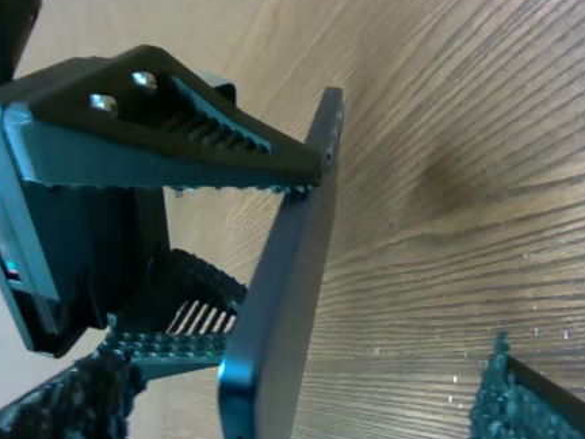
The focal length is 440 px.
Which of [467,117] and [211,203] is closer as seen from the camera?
[467,117]

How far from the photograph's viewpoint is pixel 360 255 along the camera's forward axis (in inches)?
12.11

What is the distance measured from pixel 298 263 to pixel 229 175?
0.03 m

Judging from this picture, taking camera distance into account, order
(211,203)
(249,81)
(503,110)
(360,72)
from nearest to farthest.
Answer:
1. (503,110)
2. (360,72)
3. (249,81)
4. (211,203)

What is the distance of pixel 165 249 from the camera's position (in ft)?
0.69

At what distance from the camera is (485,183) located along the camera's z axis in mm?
216

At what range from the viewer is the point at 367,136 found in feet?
1.03

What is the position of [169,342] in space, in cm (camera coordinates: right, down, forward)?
(-4.7, 4.7, 17.2)

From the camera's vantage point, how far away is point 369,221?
0.990 ft

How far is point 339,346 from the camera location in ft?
1.04

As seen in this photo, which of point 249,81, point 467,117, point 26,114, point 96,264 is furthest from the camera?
point 249,81

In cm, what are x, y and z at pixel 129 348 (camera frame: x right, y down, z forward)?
(-6.1, 4.9, 16.8)

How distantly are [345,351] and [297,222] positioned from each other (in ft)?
0.71

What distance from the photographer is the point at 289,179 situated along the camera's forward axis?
126 millimetres

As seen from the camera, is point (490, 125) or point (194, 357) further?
point (490, 125)

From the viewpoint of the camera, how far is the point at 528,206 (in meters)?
0.19

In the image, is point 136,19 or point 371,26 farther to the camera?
point 136,19

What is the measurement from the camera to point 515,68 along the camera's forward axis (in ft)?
0.68

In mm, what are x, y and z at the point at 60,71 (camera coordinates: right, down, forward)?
(-70, -45, 134)

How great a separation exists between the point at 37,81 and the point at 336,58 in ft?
0.94

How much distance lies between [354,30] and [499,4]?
0.15m

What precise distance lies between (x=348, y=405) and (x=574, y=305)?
17.6 centimetres

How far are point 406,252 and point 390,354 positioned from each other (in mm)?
63
